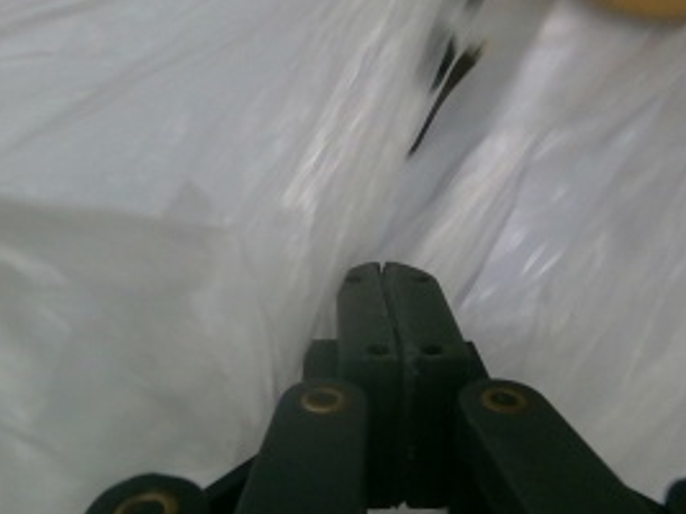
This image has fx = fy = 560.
- I'd like the distance from the camera to the surface at (86, 409). In inches, please.
- 5.6 inches.
- Along the viewing direction, how far away is the surface at (276, 122)? In inches, please.
- 5.9 inches.
- Distance of the surface at (468, 499) from the lens? In inches, please.
- 2.9 inches.
- distance from camera to the surface at (404, 343)? In inches, please.
- 3.3 inches.
- What is the depth value of the surface at (24, 273)? In inches, please.
- 5.9 inches.
- Estimate the camera's range to the surface at (147, 222). In inches, please.
- 5.8 inches.
- From this vantage point, how far off is the surface at (425, 55)? In inches, please.
- 5.8 inches.
